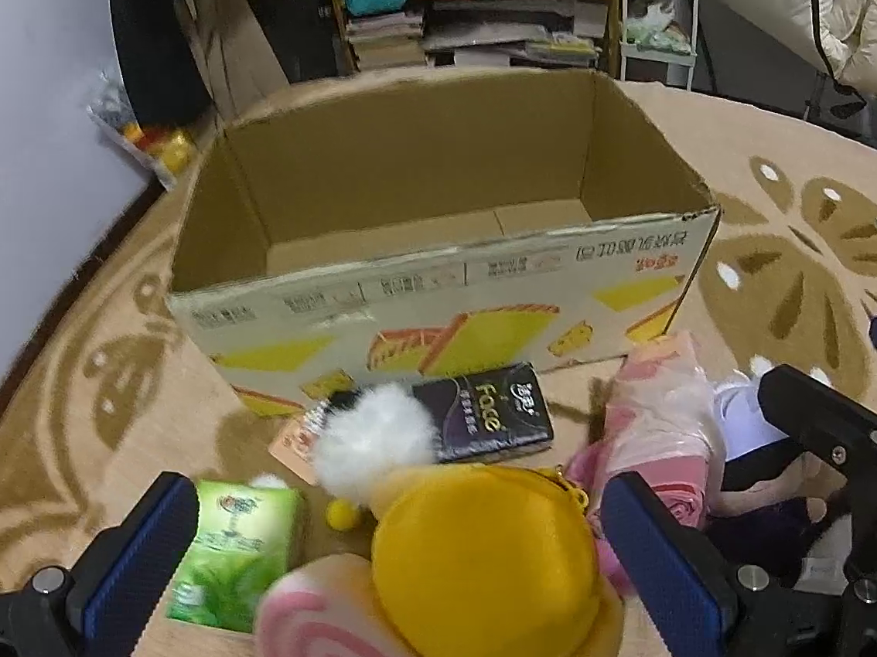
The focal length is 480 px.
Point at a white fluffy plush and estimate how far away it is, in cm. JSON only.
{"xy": [387, 432], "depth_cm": 20.9}
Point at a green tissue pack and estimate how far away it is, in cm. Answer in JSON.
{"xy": [241, 550], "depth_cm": 19.2}
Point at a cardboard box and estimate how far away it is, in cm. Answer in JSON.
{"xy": [387, 226], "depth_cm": 34.8}
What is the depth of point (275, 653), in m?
0.146
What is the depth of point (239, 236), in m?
0.284
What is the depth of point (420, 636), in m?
0.142
